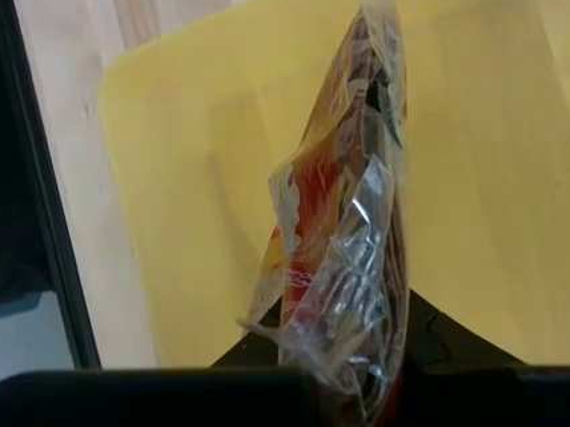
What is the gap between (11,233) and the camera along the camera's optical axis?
57.0 centimetres

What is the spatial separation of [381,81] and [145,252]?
0.213m

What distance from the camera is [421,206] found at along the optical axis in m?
0.202

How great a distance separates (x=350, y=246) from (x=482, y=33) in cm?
16.7

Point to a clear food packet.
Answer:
(337, 270)

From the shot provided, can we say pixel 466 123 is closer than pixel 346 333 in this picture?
No

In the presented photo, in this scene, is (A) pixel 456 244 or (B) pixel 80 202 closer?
(A) pixel 456 244

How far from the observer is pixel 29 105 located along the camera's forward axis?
28.4 cm

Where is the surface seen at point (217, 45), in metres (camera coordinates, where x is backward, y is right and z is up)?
(-0.235, -0.036, 0.091)

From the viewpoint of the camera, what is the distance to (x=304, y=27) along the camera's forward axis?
0.217m

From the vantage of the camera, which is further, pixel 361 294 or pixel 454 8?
pixel 454 8

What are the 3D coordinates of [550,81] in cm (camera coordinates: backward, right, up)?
(-17.9, 11.5, 5.7)

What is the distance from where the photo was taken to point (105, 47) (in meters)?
0.262

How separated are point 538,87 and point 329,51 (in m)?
0.097

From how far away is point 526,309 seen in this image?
0.187m

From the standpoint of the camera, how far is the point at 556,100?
17.8cm

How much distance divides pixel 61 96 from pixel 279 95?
14.6 cm

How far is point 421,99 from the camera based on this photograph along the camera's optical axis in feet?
0.651
